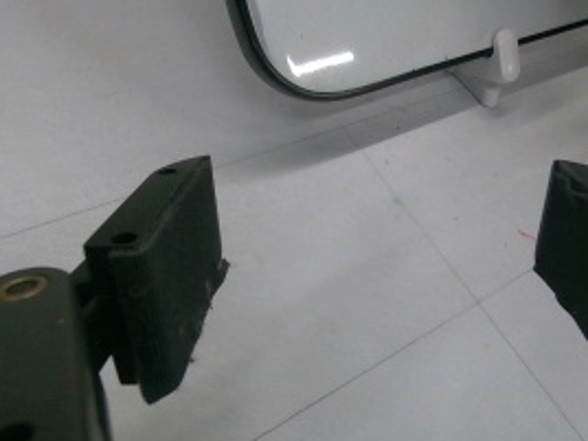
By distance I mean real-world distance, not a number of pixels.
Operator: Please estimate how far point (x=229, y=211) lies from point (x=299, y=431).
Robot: approximately 78 millimeters
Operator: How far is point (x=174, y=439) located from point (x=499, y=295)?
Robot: approximately 117 millimeters
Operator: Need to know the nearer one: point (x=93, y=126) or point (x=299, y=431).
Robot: point (x=299, y=431)
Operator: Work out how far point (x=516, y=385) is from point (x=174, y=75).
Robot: approximately 178 millimeters
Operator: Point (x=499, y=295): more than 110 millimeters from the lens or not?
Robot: yes
